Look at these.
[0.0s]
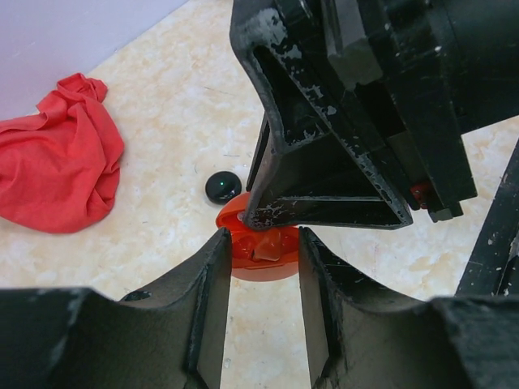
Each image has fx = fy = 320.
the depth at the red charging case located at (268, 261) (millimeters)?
162

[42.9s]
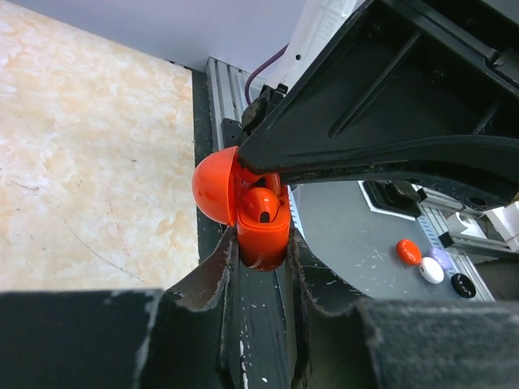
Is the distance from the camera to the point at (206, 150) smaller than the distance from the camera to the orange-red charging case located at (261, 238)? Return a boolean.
False

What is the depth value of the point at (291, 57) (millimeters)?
397

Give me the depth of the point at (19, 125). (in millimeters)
370

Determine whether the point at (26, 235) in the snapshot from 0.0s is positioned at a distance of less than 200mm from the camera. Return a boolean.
False

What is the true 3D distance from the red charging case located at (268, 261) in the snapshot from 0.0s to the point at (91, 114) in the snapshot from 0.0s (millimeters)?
440

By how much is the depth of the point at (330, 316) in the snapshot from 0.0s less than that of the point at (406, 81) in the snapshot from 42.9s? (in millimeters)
53

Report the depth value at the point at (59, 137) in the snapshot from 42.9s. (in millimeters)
387

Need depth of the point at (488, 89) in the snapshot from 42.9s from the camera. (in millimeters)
110

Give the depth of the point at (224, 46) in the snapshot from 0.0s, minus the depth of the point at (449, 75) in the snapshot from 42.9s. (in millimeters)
498

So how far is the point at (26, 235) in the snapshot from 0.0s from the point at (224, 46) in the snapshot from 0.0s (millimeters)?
464

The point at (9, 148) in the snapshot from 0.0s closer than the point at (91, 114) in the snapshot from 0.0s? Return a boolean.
True

